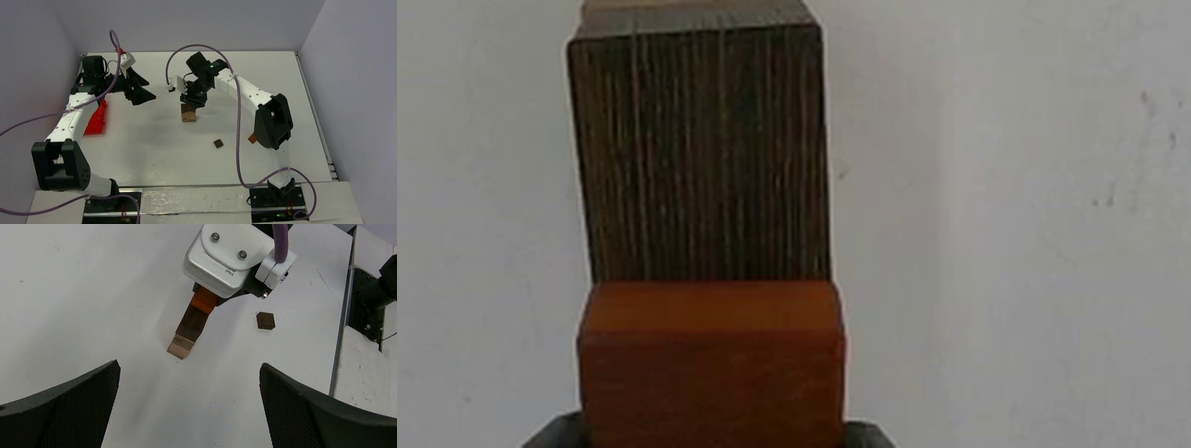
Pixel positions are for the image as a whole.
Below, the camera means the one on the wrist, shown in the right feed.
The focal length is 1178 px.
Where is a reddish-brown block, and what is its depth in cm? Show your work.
Position in the image: (711, 416)
Opposite edges: (584, 415), (841, 415)
Span in pixels = 841 - 584 = 257 px
Physical span ~ 2.9 cm
Depth = focal length * physical span / span in pixels = 1178 * 2.9 / 257 = 13.3 cm
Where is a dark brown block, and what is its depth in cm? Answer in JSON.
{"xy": [699, 148], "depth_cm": 13.7}
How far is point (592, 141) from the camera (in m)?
0.137
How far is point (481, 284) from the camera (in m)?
0.253
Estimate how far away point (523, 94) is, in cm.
23.9
